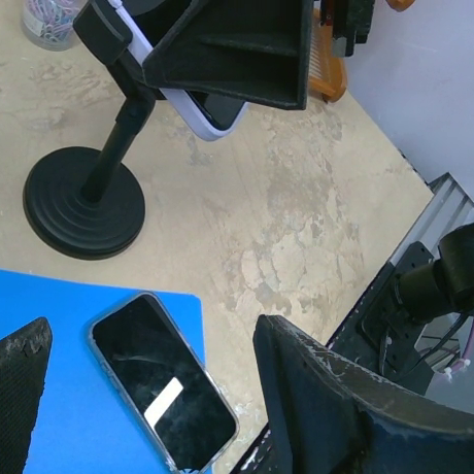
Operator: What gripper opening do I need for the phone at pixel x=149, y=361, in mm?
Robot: 71mm
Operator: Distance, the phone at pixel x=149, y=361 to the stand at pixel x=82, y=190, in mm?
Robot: 162mm
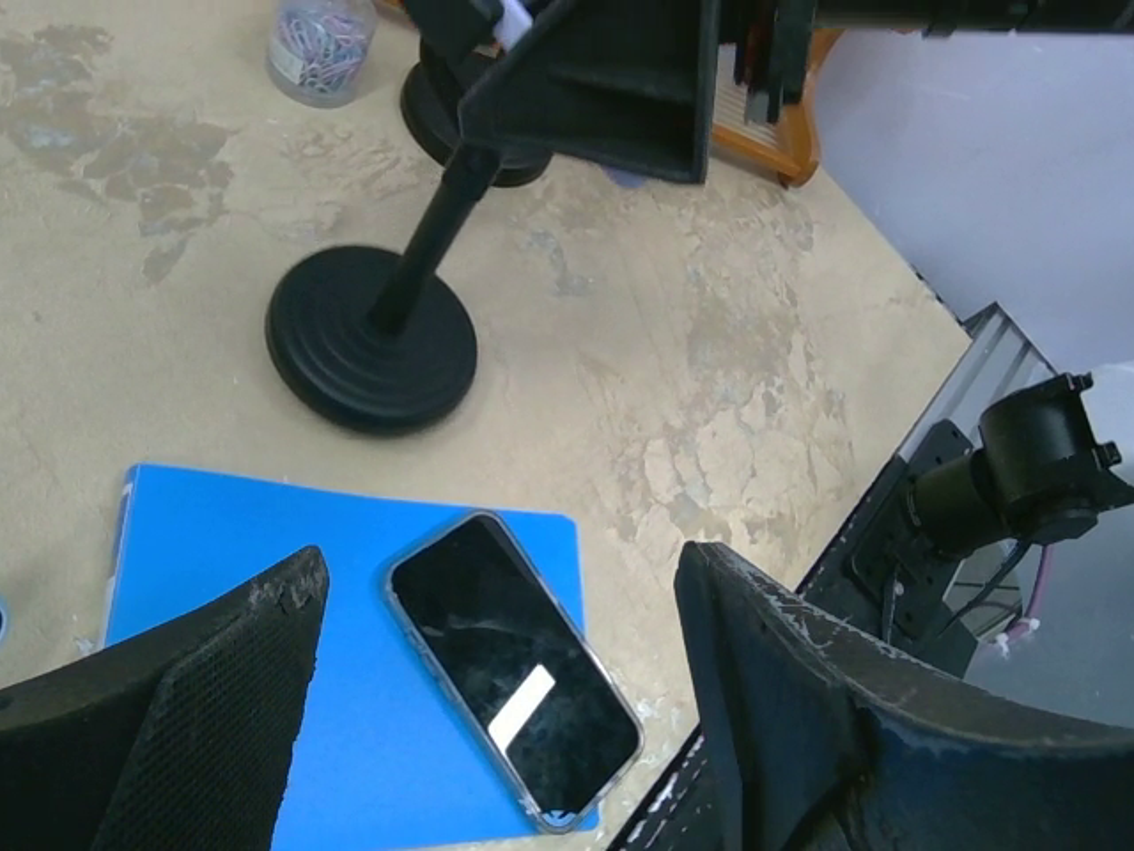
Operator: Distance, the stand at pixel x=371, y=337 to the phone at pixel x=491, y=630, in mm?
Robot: 165mm
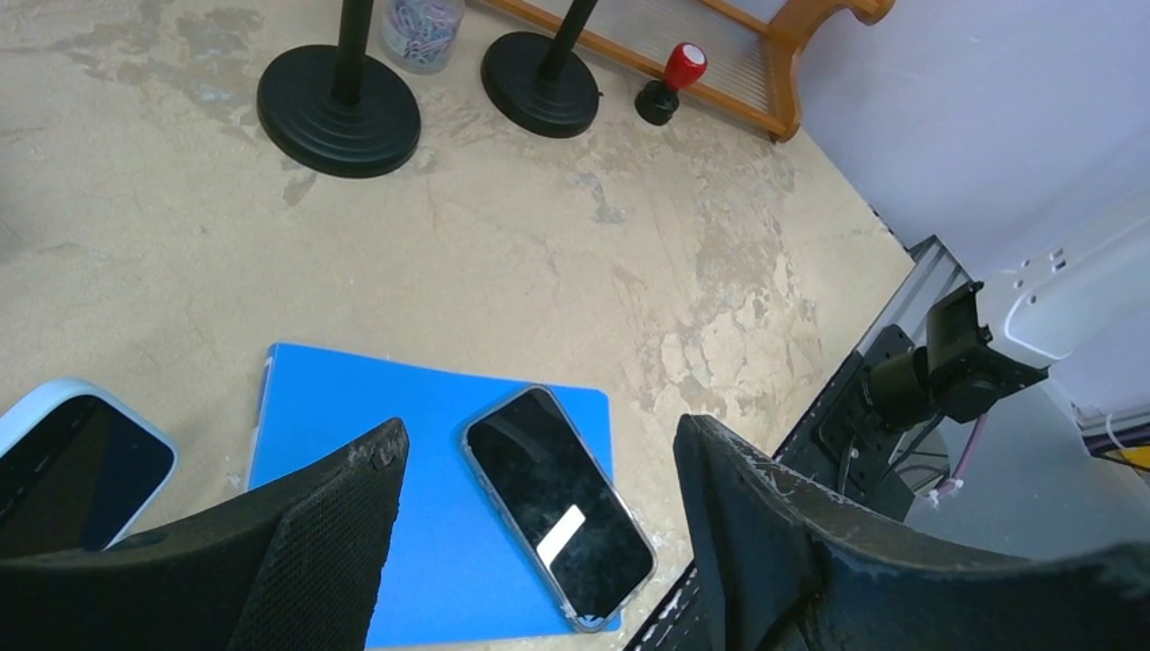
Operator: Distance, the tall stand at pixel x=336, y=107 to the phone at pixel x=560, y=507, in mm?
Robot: 319mm
